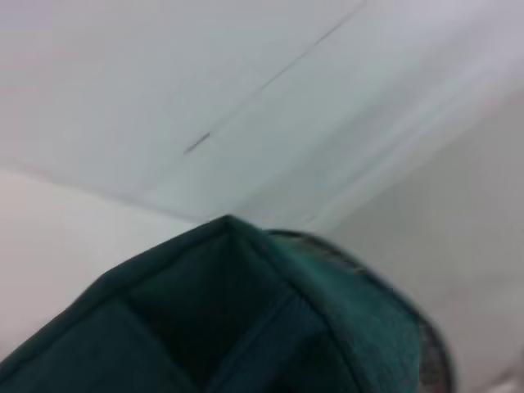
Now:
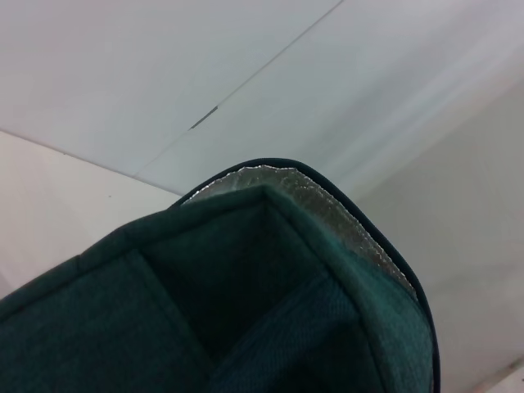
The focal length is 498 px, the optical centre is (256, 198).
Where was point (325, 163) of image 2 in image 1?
[320, 178]
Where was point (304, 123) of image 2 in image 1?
[298, 142]
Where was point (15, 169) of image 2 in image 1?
[14, 198]
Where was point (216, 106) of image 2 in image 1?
[210, 130]
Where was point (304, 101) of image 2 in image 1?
[297, 121]
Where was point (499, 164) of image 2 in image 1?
[494, 176]
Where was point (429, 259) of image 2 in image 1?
[427, 270]
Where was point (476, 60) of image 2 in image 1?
[468, 76]
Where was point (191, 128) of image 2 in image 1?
[185, 151]
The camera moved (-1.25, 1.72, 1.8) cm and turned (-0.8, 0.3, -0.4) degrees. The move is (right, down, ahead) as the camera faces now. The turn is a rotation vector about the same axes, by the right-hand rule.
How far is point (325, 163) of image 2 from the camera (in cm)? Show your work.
In image 1: (320, 178)
Lens distortion: small
Corrected for the turn = (320, 178) rotated by (0.8, -0.3, 0.4) degrees = (318, 171)
Parallax in y = 171 - 163 = 8 px, too small to triangulate
Depth: about 105.8 cm
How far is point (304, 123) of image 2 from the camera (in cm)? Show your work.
In image 1: (298, 142)
Lens distortion: small
Corrected for the turn = (298, 142) rotated by (0.8, -0.3, 0.4) degrees = (296, 135)
Parallax in y = 135 - 123 = 12 px
Pixels from centre = 135 - 198 = -63 px
Depth = (focal length * move down - pixels from centre * move ahead) / parallax = (498 * 1.72 - (-63) * 1.8) / 12 = (856.56 - (-113.4)) / 12 = 969.96 / 12 = 80.8 cm
